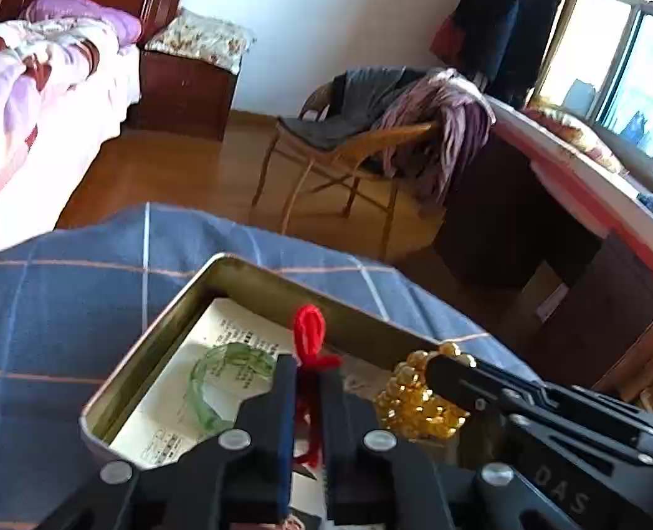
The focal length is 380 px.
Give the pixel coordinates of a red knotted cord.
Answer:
[310,328]

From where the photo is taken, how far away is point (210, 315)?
245 mm

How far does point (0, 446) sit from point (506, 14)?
2316mm

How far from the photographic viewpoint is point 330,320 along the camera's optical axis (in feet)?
0.831

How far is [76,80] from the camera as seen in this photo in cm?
89.8

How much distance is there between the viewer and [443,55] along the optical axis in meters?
1.934

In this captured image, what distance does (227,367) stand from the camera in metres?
0.217

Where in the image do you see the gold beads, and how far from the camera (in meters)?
(416, 397), 0.185 meters

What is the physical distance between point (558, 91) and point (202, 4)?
2.410 metres

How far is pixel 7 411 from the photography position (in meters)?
0.140

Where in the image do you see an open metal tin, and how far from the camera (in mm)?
(217, 275), 246 mm

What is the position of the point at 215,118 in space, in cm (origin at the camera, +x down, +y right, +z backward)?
(-77.2, -57.3, -184.5)

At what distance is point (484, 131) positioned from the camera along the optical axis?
111.8cm

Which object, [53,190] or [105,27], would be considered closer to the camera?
[53,190]

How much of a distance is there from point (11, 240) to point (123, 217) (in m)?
0.519

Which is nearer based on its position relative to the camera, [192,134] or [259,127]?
[192,134]

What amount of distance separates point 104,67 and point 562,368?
1.952m

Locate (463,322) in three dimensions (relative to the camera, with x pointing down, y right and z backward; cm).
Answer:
(5.2, 12.5, -33.0)

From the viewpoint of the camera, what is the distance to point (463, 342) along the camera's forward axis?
0.308m
